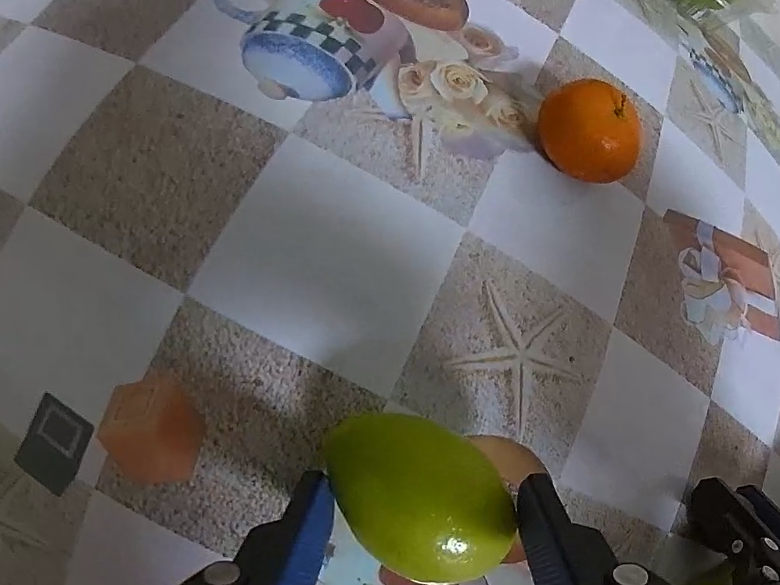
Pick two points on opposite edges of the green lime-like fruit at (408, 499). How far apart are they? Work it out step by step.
True size ≈ 3.7 cm
Edge pixels: (351, 528), (488, 460)
Apparent size = √((488 − 351)² + (528 − 460)²) = 153 px
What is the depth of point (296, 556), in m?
0.084
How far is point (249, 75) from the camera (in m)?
0.136
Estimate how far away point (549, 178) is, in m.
0.169
